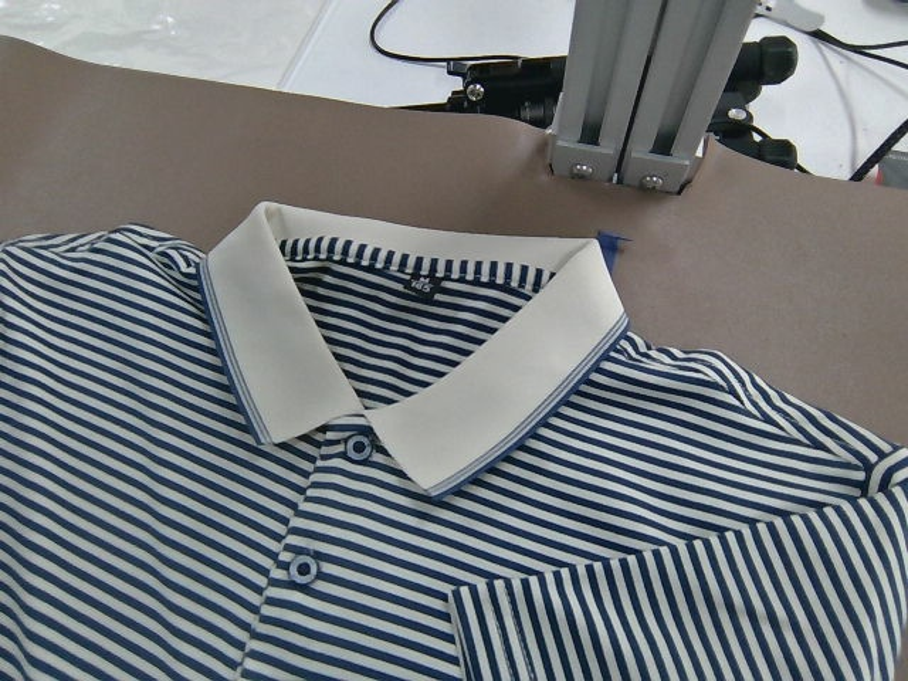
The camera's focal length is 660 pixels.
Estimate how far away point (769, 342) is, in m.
0.28
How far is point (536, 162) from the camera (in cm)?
32.7
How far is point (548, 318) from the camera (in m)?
0.28
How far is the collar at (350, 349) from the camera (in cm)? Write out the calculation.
Actual size ≈ 16.0 cm
Opposite edges: (214, 334), (585, 376)
Size in pixels = √((585 - 214)² + (376 - 334)²) = 373 px
Depth = focal length × actual size / size in pixels = 660 × 16.0 / 373 = 28.3 cm
